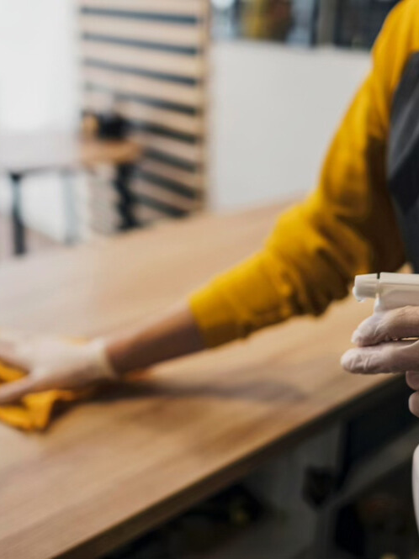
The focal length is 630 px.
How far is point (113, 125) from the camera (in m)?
3.006
